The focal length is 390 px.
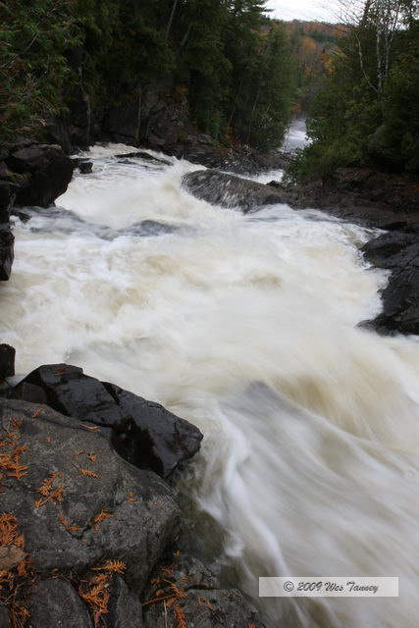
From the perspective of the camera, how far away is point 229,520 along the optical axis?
3.33 m

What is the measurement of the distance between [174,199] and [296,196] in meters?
4.54

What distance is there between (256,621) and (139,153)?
21.0 m

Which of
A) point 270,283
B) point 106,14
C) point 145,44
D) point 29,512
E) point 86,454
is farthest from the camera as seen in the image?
point 145,44

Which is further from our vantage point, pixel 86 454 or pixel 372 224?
pixel 372 224

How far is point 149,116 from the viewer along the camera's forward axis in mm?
24344

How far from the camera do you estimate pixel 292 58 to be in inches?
1593

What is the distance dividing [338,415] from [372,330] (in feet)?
8.01

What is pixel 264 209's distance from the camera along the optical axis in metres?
12.9

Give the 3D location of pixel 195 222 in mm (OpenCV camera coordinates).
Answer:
(-405, -2704, 11414)

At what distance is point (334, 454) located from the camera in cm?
418

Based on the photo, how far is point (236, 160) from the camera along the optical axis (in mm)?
28750

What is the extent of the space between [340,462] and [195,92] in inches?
1178

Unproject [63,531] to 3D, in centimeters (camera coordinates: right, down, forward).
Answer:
(-80, 118, 211)

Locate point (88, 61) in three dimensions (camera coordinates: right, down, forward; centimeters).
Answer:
(-577, -1207, 1850)

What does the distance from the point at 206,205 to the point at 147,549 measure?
11.9m

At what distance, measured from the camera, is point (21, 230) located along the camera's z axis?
7938 millimetres

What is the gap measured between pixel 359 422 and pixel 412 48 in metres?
12.9

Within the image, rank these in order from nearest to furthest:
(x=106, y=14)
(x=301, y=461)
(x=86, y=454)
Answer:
(x=86, y=454), (x=301, y=461), (x=106, y=14)

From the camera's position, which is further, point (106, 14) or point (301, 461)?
point (106, 14)

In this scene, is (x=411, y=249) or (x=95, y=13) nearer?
(x=411, y=249)

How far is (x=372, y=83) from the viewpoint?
15594 millimetres

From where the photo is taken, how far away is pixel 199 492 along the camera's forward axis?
136 inches
